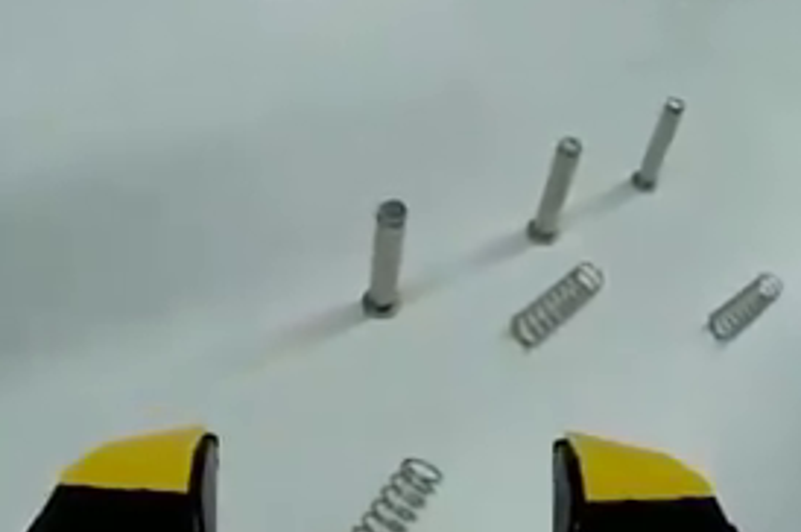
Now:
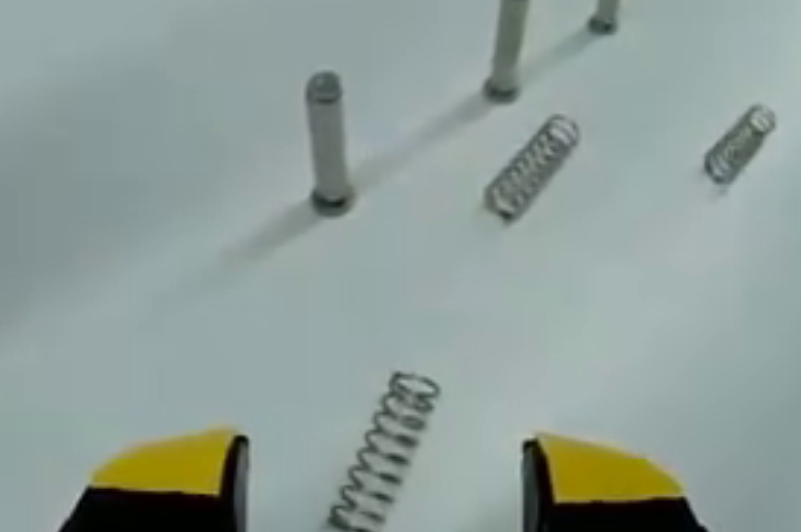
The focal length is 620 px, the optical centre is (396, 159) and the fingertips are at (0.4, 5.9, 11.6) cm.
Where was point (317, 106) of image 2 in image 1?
[384, 228]
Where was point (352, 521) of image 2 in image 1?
out of view
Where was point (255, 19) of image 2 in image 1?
[334, 128]
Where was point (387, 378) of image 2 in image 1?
[398, 462]
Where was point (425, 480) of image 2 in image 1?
out of view
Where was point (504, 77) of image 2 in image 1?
[546, 221]
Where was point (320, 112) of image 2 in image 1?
[385, 234]
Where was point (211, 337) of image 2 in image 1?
[253, 403]
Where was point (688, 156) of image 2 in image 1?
[696, 312]
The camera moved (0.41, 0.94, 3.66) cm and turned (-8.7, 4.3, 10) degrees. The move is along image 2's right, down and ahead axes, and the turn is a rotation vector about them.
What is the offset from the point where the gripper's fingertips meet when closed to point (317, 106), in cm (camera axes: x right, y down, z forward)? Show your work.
Same point in image 1: (384, 228)
Lens distortion: small
Without the rotation = (384, 228) rotated by (8.7, -4.3, -10) degrees = (342, 139)
Shift in y = 139 - 106 = 33 px
Pixels from centre = 139 - 159 = -20 px
Depth = (focal length * move down - pixels from centre * move ahead) / shift = (620 * 0.94 - (-20) * 3.66) / 33 = (582.8 - (-73.2)) / 33 = 656 / 33 = 19.9 cm
Right of the camera = (x - centre x) * depth / focal length = (317 - 396) * 19.9 / 620 = -2.5 cm
Down from the camera = (y - centre y) * depth / focal length = (106 - 159) * 19.9 / 620 = -1.7 cm
Offset = (right, down, depth) - fingertips = (-2.5, -1.7, 19.9) - (0.4, 5.9, 11.6) = (-2.9, -7.6, 8.3) cm
Is that point where the fingertips would close? no
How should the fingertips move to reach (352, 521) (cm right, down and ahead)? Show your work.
Same point in image 1: out of view, so can't triangulate
Depth ≈ 15.4 cm
Right of the camera ≈ -1.3 cm
Down from the camera ≈ 10.3 cm
Offset = (right, down, depth) - fingertips = (-1.3, 10.3, 15.4) - (0.4, 5.9, 11.6) = (-1.7, 4.4, 3.8) cm
Is that point where the fingertips would close? no
